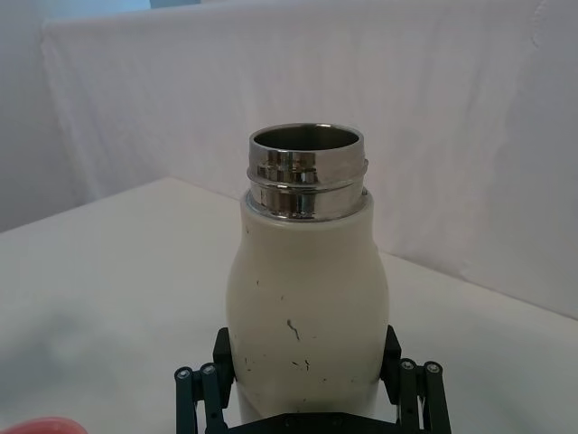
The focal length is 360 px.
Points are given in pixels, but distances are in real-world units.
The segment joining point <339, 32> and point <427, 236> has a length of 24.7 centimeters.
The distance from the camera to point <220, 264> exceeds that to point <396, 33> by 10.9 centimeters.
From where the picture was taken, point <427, 236> is about 41.5 centimeters away.
Point <114, 302> sits 39.0 centimeters from the camera.
The photo places point <339, 32> at a depth of 37.7 centimeters.
Of point <256, 225> and point <10, 212>, the more distant from the viewpoint is point <10, 212>.
